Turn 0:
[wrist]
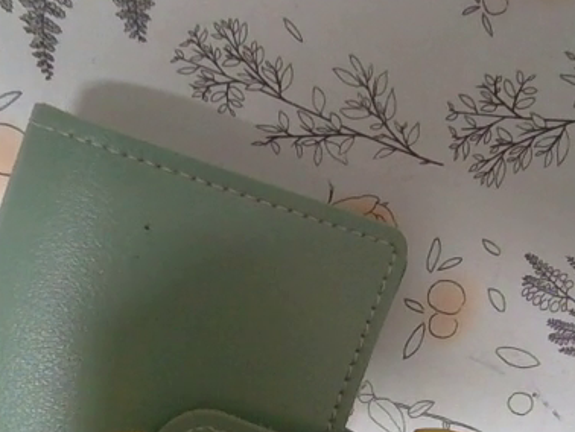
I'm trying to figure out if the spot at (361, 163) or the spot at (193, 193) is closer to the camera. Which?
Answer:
The spot at (193, 193) is in front.
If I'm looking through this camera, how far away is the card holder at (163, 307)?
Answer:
It's roughly 10.2 centimeters from the lens.
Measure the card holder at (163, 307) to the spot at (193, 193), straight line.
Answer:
Just about 2.0 centimeters.
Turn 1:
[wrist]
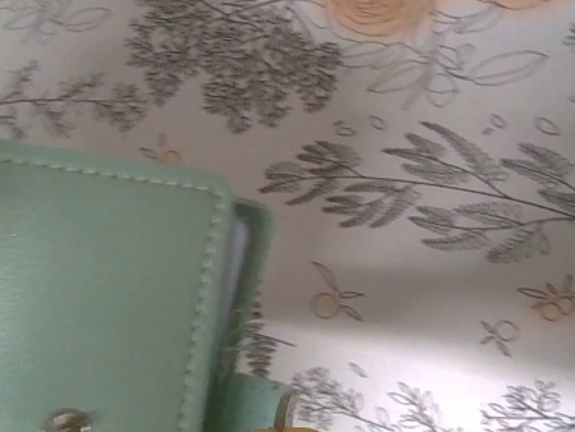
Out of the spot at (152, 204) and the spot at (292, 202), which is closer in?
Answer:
The spot at (152, 204), it seems.
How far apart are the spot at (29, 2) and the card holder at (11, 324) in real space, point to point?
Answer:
Just about 17.9 centimeters.
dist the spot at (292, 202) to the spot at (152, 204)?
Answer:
It comes to 9.0 centimeters.
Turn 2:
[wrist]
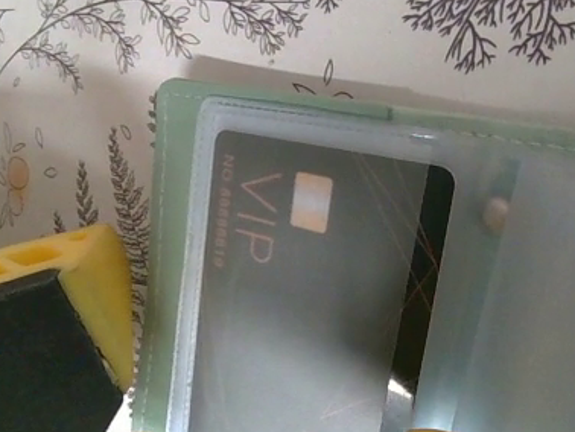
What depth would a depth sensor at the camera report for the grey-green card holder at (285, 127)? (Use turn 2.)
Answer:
Maybe 12.0 centimeters.
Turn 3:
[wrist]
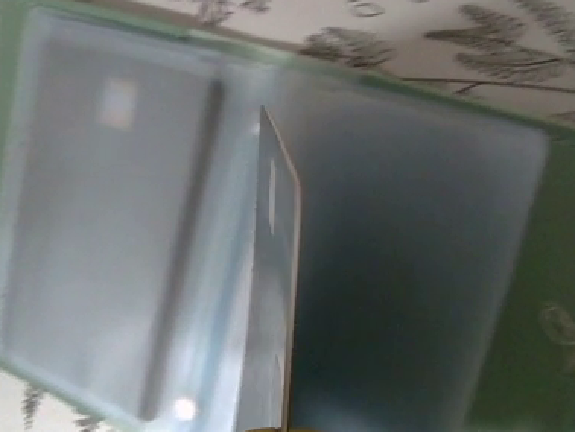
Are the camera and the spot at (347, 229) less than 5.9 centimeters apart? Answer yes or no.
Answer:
No.
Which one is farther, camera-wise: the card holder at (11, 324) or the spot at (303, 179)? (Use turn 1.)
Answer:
The farther one is the spot at (303, 179).
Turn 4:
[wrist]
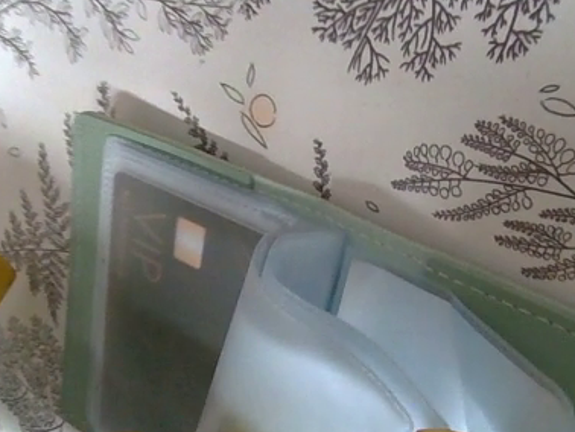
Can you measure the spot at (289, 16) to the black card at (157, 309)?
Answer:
They're about 7.9 centimeters apart.
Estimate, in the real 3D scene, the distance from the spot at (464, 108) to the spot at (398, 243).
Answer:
Best guess: 2.8 centimeters.
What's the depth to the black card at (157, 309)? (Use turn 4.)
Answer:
Close to 15.2 centimeters.
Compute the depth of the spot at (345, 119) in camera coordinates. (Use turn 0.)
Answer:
12.5 centimeters, roughly.
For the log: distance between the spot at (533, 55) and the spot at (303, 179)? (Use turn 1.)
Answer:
I'd say 7.5 centimeters.
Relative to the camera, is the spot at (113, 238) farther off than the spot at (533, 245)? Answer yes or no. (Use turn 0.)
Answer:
No.
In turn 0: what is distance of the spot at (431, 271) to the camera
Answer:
Roughly 13.1 centimeters from the viewpoint.
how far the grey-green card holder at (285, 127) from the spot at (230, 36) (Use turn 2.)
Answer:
Around 3.2 centimeters.
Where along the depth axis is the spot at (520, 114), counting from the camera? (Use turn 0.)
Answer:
Looks like 13.1 centimeters.
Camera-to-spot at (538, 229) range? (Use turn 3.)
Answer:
Estimated at 11.3 centimeters.
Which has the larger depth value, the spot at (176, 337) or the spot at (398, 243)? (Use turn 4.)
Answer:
I think the spot at (176, 337).
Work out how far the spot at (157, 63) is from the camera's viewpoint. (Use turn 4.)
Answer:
Roughly 15.1 centimeters.
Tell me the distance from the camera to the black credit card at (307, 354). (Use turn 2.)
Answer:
I'd estimate 12.2 centimeters.
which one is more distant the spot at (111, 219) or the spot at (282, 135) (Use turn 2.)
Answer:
The spot at (111, 219) is more distant.
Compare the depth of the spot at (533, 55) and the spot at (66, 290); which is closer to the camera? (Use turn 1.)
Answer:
Closer: the spot at (66, 290)
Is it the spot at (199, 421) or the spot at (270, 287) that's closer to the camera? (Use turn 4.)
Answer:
That's the spot at (270, 287).
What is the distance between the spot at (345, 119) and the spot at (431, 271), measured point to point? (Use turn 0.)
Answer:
~3.8 centimeters
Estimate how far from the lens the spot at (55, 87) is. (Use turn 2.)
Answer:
Depth: 18.0 centimeters.
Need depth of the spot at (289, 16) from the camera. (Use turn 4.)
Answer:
Maybe 12.6 centimeters.
